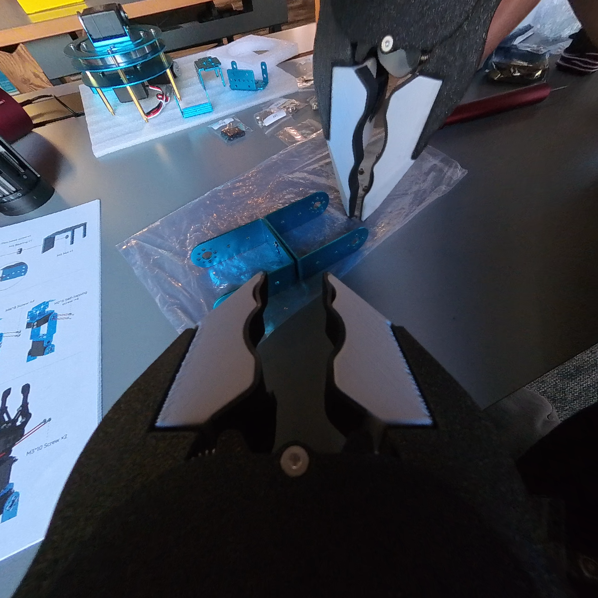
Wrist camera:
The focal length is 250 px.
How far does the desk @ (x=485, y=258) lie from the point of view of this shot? 0.194 m
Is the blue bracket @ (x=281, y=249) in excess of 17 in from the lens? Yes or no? no
